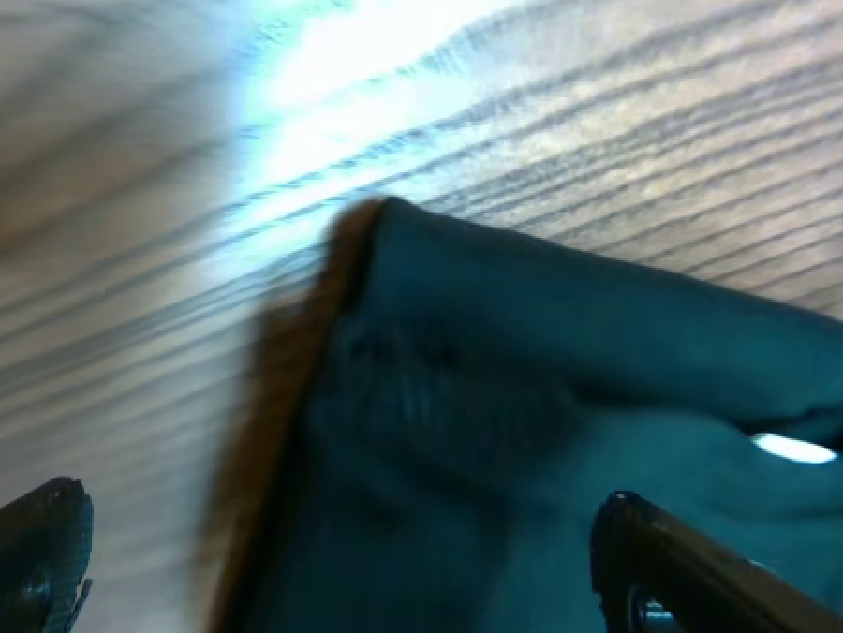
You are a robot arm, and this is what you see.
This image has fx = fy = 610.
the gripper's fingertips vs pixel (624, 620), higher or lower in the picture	Higher.
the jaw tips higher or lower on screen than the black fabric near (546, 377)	Lower.
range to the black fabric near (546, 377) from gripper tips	9.3 centimeters.
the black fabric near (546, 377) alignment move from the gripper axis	Right: 5.6 centimeters, down: 2.2 centimeters.
